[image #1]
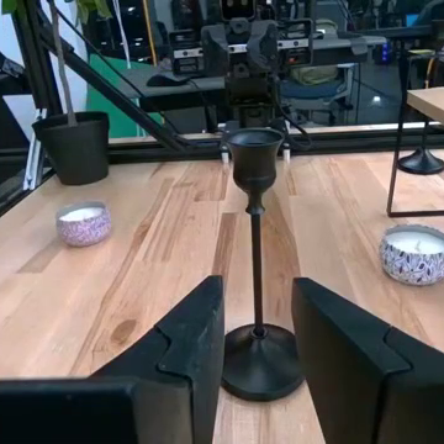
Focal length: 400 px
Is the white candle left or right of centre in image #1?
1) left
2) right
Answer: 2
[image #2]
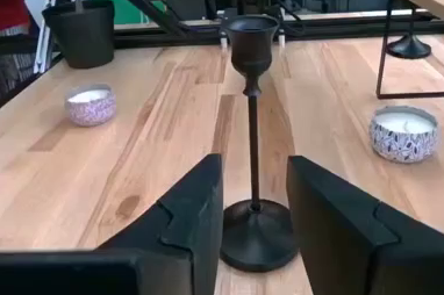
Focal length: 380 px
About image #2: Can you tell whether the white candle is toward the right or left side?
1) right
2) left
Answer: 1
